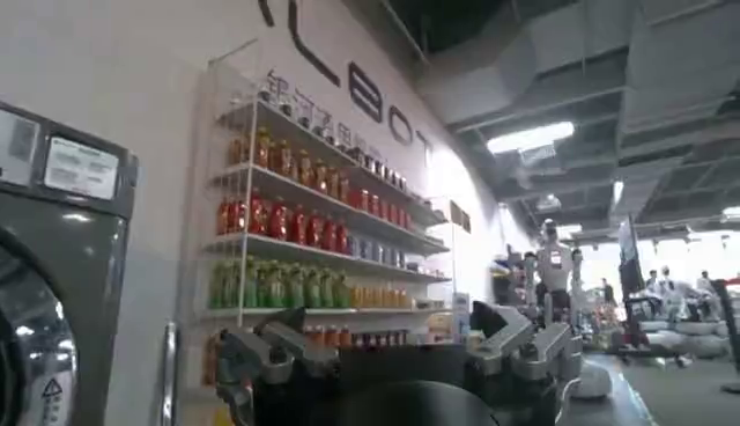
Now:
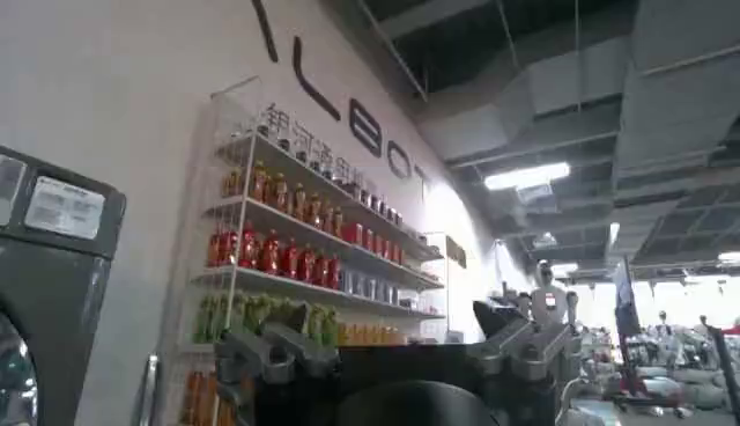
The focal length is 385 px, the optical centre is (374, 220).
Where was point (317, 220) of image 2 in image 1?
[323, 186]
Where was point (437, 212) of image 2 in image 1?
[440, 176]
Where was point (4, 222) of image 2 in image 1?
[24, 183]
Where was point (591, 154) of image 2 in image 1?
[595, 112]
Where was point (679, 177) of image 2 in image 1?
[685, 132]
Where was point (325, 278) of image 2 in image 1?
[333, 243]
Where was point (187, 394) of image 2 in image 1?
[207, 358]
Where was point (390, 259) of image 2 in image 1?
[396, 224]
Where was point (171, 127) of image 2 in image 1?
[171, 97]
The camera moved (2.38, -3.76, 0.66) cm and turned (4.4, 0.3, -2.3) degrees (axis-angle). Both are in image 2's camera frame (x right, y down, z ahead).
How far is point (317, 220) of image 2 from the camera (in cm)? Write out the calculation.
Match in image 1: (323, 186)
Lens distortion: small
Corrected for the turn = (323, 186) rotated by (-4.4, -0.3, 2.3) degrees = (322, 214)
Disparity in y = 214 - 220 = -6 px, too small to triangulate
Depth ≈ 219.4 cm
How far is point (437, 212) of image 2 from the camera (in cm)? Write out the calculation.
Match in image 1: (440, 176)
Lens distortion: small
Corrected for the turn = (440, 176) rotated by (-4.4, -0.3, 2.3) degrees = (439, 208)
Disparity in y = 208 - 212 = -4 px, too small to triangulate
Depth ≈ 507.8 cm
